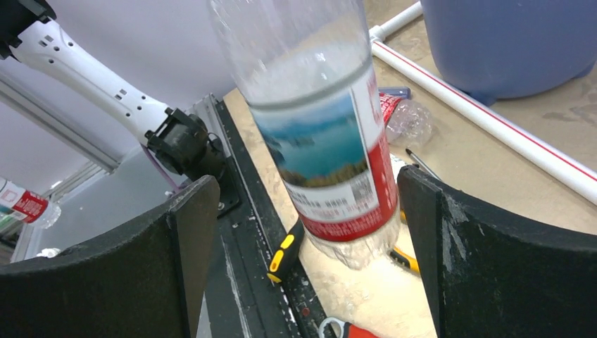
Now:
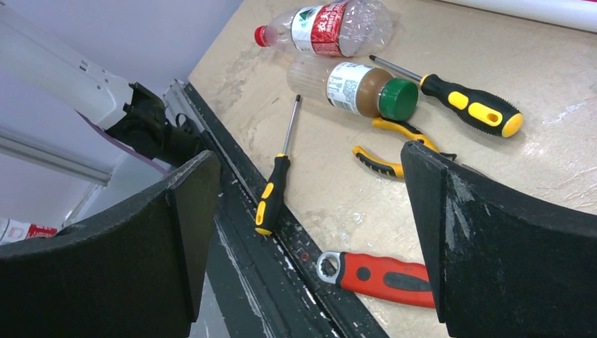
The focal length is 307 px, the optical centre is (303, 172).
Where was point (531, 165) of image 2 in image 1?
hidden
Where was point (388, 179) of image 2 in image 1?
[402, 268]
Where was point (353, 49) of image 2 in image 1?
[392, 138]
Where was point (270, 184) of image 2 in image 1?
[291, 235]
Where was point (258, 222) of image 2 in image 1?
[272, 269]
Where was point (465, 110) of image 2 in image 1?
hidden
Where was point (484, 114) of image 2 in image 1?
hidden
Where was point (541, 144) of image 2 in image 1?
hidden
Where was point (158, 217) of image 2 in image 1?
on the gripper
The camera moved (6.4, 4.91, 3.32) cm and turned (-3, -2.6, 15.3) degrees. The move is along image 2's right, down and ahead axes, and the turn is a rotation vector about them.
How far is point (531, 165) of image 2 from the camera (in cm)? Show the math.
Same point in image 1: hidden, so can't triangulate
Estimated depth ~ 26.4 cm
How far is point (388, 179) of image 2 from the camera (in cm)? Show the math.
Same point in image 1: (402, 268)
Lens distortion: small
Without the rotation = (402, 268) rotated by (3, 2.6, -15.3) degrees = (436, 221)
Disparity in x = 436 - 388 = 48 px
Pixels from centre = 436 - 303 = 133 px
Depth = (focal length * move right - pixels from centre * move ahead) / disparity = (307 * 6.4 - 133 * 3.32) / 48 = (1964.8 - 441.56) / 48 = 1523.24 / 48 = 31.7 cm
